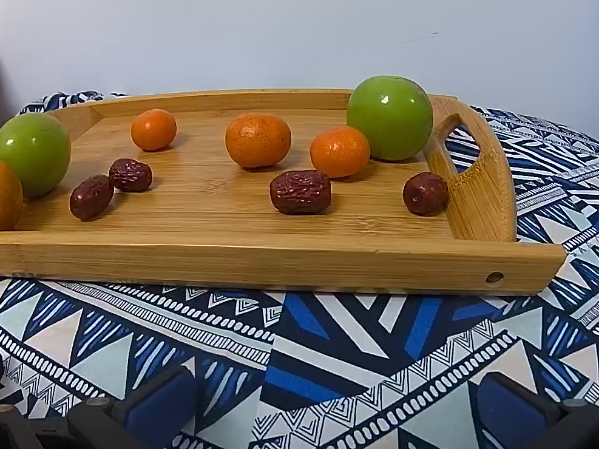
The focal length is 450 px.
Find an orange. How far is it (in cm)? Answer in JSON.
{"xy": [257, 138], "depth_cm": 25.9}
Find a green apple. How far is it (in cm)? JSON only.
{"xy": [389, 108], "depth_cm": 26.6}
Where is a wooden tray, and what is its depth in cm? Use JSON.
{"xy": [375, 239], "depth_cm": 18.1}
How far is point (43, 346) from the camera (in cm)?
16.4
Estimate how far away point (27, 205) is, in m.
0.244
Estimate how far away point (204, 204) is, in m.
0.242
